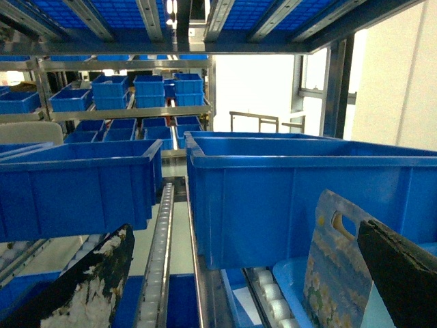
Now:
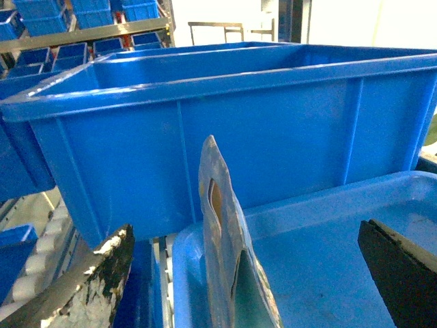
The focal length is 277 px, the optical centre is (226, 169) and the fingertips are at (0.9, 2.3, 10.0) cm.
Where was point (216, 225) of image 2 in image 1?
[342, 237]
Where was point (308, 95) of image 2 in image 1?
[374, 175]
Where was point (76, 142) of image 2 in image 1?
[228, 186]
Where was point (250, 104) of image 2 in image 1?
[338, 176]
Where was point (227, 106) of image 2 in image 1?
[323, 175]
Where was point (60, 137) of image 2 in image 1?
[221, 182]
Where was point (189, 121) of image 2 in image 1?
[298, 182]
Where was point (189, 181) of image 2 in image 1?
[289, 225]
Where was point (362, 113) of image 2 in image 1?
[410, 192]
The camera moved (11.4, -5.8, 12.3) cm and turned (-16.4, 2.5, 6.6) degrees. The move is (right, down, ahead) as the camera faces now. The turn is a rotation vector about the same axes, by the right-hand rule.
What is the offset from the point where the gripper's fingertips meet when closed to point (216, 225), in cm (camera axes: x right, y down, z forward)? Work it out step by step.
Match in image 1: (342, 237)
Lens distortion: small
Without the rotation = (342, 237) rotated by (16.4, -2.5, -6.6) degrees = (328, 144)
Disparity in x = 328 - 216 = 112 px
Pixels from centre = 328 - 226 = 102 px
Depth = (focal length * move right - pixels from centre * move ahead) / disparity = (277 * 11.4 - 102 * 12.3) / 112 = (3157.8 - 1254.6) / 112 = 1903.2 / 112 = 17.0 cm
Right of the camera = (x - centre x) * depth / focal length = (216 - 226) * 17.0 / 277 = -0.6 cm
Down from the camera = (y - centre y) * depth / focal length = (225 - 169) * 17.0 / 277 = 3.4 cm
Offset = (right, down, depth) - fingertips = (-0.6, 3.4, 17.0) - (0.9, 2.3, 10.0) = (-1.5, 1.1, 7.0) cm
Between the fingers? no
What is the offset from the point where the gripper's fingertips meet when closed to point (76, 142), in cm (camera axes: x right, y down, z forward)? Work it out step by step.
Match in image 1: (228, 186)
Lens distortion: small
Without the rotation = (228, 186) rotated by (16.4, -2.5, -6.6) degrees = (213, 106)
Disparity in x = 213 - 76 = 137 px
Pixels from centre = 213 - 226 = -13 px
Depth = (focal length * move right - pixels from centre * move ahead) / disparity = (277 * 11.4 - (-13) * 12.3) / 137 = (3157.8 - (-159.9)) / 137 = 3317.7 / 137 = 24.2 cm
Right of the camera ~ -13.3 cm
Down from the camera ~ -2.3 cm
Offset = (right, down, depth) - fingertips = (-13.3, -2.3, 24.2) - (0.9, 2.3, 10.0) = (-14.2, -4.6, 14.2) cm
Between the fingers? no
